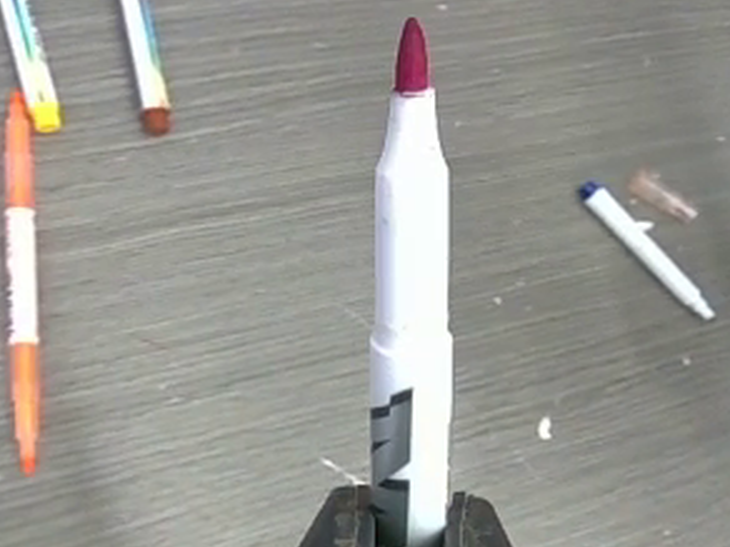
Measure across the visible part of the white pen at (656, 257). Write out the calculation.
Actual size ≈ 8.3 cm
Edge pixels: (584, 185), (713, 314)
Size in the image = √((713 - 584)² + (314 - 185)²) = 182 px
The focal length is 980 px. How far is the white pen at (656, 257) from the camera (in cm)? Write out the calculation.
Distance = focal length × actual size / size in the image = 980 × 8.3 / 182 = 44.7 cm
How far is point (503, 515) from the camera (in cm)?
40.0
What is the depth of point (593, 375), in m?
0.424
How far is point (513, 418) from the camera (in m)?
0.408
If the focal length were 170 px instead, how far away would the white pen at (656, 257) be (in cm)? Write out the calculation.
Distance = focal length × actual size / size in the image = 170 × 8.3 / 182 = 7.8 cm
